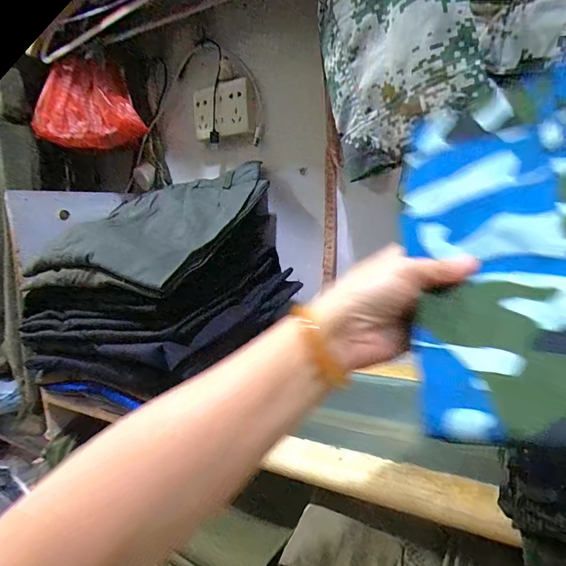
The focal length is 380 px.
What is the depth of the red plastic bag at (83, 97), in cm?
69.4
